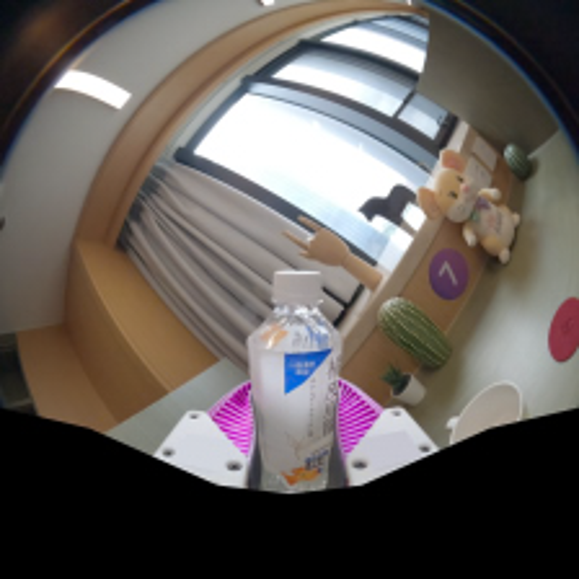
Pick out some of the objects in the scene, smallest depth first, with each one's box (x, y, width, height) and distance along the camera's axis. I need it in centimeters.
- green cactus: [377, 297, 75, 73]; 38.1 cm
- small potted plant: [383, 364, 43, 42]; 38.4 cm
- purple round disc: [429, 248, 39, 52]; 42.7 cm
- black animal figurine: [359, 186, 57, 39]; 50.5 cm
- wooden hand model: [284, 217, 99, 73]; 58.3 cm
- gray curtain: [119, 160, 238, 210]; 88.4 cm

